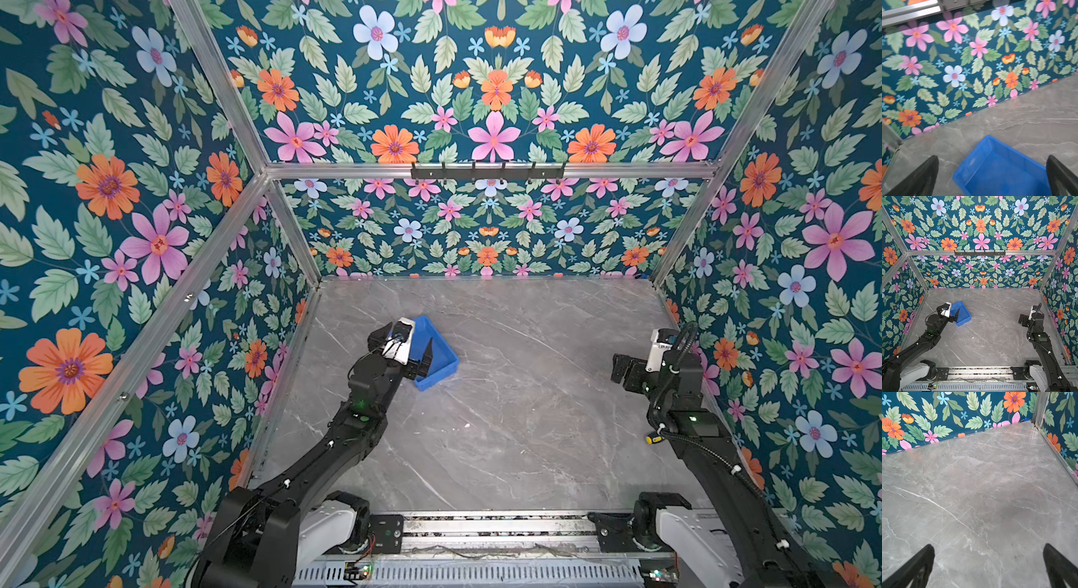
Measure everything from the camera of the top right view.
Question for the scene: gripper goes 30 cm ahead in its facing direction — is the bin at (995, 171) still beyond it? No
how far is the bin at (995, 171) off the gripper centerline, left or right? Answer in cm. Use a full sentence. The TCP must translate sideways to align with the bin at (995, 171), by 1.0 cm right.
